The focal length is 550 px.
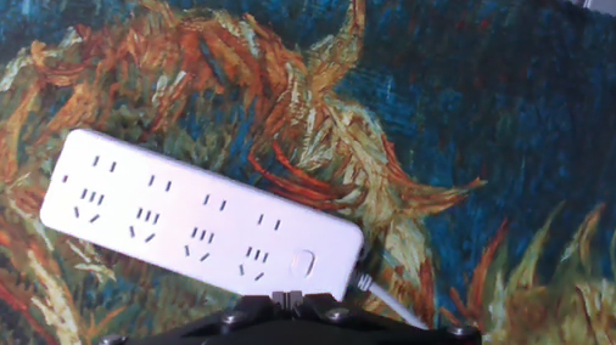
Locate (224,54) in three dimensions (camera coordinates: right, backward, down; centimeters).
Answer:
(-7.8, -41.3, -11.0)

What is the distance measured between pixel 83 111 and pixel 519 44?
1.302 ft

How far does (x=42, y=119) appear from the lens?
0.43 m

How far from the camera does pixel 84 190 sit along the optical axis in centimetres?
39.5

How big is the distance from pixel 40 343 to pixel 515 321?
1.438 feet

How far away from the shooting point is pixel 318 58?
0.41 metres

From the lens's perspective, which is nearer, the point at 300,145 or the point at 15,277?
the point at 300,145

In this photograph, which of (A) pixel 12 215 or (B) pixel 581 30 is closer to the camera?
(B) pixel 581 30

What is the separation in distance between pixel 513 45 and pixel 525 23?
0.82 inches

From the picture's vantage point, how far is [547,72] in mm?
398

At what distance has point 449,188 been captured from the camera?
0.41 m

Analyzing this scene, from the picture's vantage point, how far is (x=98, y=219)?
39.6 cm

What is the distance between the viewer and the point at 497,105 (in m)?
0.40

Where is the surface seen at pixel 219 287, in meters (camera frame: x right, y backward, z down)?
(-0.083, -0.434, 0.105)

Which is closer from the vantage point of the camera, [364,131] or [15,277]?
[364,131]

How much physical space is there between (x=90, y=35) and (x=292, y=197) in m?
0.24

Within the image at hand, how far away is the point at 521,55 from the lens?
0.40 m

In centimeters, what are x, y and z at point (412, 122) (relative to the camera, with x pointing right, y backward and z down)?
(8.9, -40.7, -4.5)

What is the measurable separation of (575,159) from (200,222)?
0.32 m

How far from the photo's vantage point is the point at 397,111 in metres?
0.41

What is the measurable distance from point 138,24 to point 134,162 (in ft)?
0.43
